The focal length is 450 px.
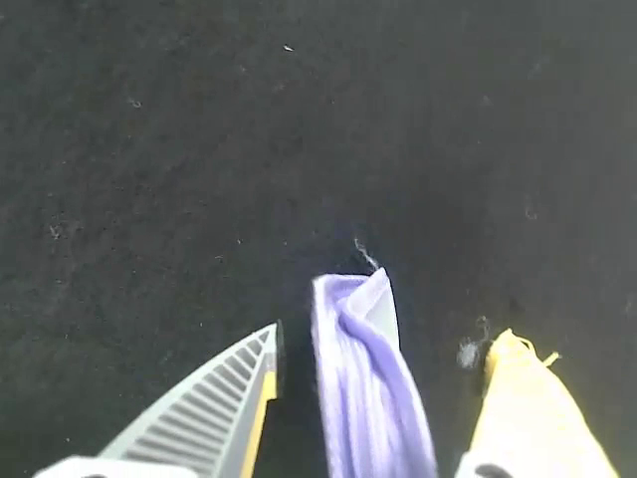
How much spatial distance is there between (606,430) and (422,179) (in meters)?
0.311

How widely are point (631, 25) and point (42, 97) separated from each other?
1.303 ft

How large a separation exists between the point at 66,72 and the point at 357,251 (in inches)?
7.31

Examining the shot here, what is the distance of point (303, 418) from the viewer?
0.885ft

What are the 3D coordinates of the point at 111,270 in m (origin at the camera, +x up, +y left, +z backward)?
(-0.018, 0.103, -0.240)

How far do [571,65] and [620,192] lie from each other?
114 millimetres

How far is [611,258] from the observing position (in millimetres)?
372

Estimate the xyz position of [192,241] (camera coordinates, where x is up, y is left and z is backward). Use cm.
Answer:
(-0.3, 6.4, -25.1)

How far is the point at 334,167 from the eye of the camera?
27.4 cm

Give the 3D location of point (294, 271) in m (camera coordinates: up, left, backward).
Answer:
(-0.022, 0.008, -0.274)

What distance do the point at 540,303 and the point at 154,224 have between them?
28.9 cm

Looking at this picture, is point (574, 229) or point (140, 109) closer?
point (140, 109)

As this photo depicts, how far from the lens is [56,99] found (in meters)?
0.218

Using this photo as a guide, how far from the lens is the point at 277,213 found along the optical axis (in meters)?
0.266

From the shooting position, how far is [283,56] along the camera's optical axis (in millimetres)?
251

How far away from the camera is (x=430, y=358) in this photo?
322 millimetres

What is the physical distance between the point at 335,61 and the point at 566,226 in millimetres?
223

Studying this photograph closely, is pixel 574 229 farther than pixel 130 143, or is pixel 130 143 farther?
pixel 574 229

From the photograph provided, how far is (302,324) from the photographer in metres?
0.272

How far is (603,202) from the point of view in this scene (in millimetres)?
357
